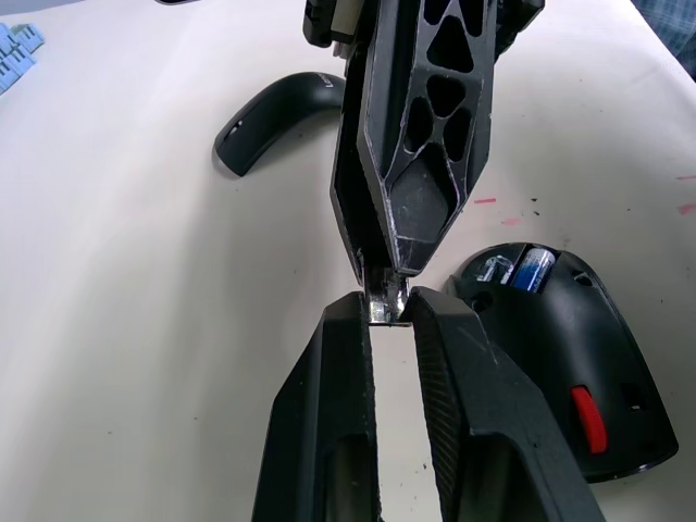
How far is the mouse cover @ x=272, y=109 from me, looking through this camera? 11.6 inches
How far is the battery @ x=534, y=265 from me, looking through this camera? 7.1 inches
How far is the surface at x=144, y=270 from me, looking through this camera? 10.4 inches
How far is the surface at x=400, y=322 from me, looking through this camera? 3.8 inches
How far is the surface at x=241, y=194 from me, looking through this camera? 11.3 inches
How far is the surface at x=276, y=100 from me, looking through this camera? 11.6 inches
